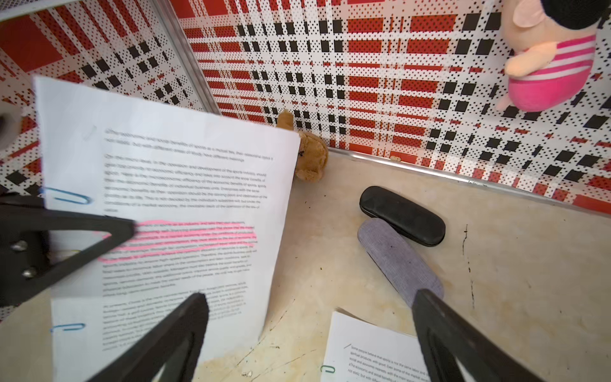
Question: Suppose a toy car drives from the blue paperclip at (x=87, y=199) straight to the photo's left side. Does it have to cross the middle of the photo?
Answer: no

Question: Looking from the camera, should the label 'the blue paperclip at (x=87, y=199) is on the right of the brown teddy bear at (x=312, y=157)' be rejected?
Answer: yes

